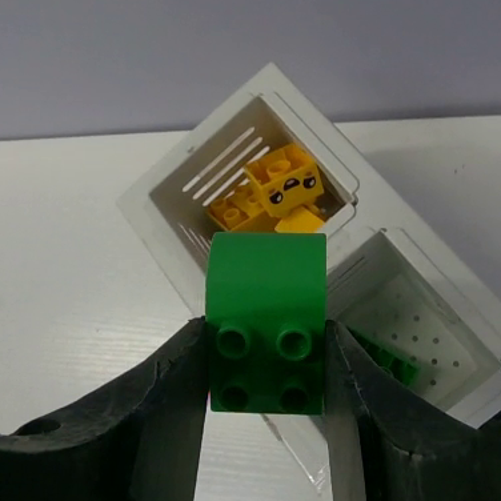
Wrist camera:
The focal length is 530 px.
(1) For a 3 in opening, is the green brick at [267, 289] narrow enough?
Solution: yep
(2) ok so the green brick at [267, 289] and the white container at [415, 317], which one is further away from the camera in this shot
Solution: white container
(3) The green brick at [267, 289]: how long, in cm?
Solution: 4.9
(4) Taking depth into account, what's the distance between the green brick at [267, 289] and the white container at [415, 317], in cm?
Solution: 20.1
